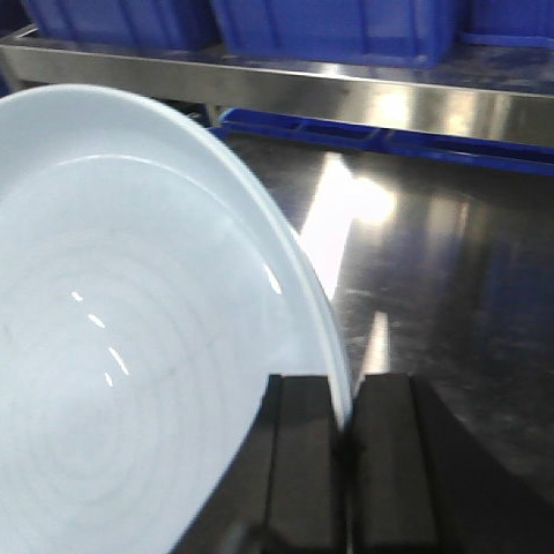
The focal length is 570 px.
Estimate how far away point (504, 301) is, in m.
0.47
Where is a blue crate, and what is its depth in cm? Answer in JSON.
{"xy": [411, 34], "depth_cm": 61.2}
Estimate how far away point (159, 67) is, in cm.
73.9
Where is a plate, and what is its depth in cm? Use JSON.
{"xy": [148, 285], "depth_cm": 16.2}
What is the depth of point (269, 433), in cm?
9.3
